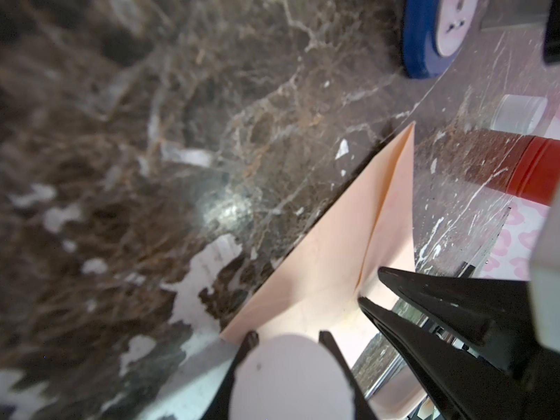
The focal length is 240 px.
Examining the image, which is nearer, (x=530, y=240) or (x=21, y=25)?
(x=21, y=25)

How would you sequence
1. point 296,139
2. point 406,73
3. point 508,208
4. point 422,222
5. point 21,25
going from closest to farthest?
point 21,25 < point 296,139 < point 406,73 < point 422,222 < point 508,208

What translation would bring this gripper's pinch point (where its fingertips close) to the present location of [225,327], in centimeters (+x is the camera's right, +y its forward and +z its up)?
(-2.1, -1.0, 1.2)

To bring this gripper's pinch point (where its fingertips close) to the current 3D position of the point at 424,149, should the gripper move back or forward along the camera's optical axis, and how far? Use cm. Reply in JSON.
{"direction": "forward", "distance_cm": 3.5}

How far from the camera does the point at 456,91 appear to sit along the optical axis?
0.13 m

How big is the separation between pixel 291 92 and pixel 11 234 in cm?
6.4

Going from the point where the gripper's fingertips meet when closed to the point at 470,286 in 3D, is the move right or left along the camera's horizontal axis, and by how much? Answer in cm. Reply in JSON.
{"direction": "right", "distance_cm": 9.5}

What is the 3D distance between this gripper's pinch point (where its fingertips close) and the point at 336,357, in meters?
0.03

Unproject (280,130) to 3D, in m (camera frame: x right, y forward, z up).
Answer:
(0.000, 0.067, 0.021)

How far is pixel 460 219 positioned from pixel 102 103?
0.31 m

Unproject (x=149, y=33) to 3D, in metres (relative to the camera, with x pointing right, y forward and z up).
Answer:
(-0.023, 0.042, 0.029)

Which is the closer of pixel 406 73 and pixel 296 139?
pixel 296 139

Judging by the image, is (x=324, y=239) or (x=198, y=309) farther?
(x=324, y=239)

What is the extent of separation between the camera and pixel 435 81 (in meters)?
0.11

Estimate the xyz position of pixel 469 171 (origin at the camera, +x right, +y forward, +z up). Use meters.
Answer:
(0.166, 0.201, 0.031)

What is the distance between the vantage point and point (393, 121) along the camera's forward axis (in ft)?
0.33

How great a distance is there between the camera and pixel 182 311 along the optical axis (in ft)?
0.23

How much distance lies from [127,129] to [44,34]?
1.5cm

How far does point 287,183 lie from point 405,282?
0.11 metres

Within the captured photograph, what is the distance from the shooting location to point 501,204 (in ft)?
1.37

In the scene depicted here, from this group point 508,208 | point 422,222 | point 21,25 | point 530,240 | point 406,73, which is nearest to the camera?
point 21,25

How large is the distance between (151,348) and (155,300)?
0.052ft

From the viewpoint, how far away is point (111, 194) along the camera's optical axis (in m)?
0.05

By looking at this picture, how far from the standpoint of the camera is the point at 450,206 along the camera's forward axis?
0.674 feet

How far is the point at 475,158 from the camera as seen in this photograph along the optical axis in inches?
7.74

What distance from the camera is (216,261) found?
7.1 centimetres

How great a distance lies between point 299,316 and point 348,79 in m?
0.10
